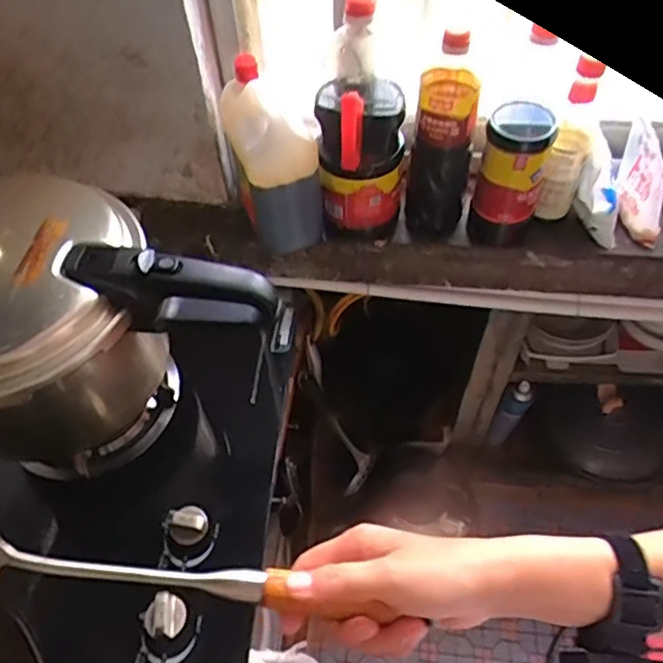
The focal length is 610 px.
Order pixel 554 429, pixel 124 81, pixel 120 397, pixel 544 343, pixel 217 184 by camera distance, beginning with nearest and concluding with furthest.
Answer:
1. pixel 120 397
2. pixel 124 81
3. pixel 217 184
4. pixel 544 343
5. pixel 554 429

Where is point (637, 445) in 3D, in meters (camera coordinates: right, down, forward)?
(0.670, 0.250, 1.329)

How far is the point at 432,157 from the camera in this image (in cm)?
72.1

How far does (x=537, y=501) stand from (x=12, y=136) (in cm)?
129.4

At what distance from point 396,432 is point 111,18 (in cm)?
100.3

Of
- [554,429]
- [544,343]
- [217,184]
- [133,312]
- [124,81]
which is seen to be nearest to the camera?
[133,312]

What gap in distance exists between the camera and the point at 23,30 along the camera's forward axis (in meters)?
0.70

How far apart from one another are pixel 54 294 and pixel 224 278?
14.1cm

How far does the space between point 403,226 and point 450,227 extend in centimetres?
7.5

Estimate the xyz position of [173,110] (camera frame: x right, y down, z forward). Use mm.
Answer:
(-193, -271, 745)

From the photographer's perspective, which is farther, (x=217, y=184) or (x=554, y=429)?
(x=554, y=429)

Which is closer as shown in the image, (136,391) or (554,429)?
(136,391)

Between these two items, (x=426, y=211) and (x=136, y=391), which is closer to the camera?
(x=136, y=391)

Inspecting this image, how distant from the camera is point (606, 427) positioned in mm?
1319

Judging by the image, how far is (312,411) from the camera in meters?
0.96

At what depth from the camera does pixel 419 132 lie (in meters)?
0.71

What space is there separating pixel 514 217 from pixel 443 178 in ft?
0.33

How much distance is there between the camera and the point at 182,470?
2.894 feet

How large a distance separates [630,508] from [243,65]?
125.4cm

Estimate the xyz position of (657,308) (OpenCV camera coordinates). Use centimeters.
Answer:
(45.4, -3.2, 84.5)

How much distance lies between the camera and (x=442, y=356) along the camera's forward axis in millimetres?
1191

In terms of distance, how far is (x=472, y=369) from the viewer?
1224mm

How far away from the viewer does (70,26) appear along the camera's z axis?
68.8cm
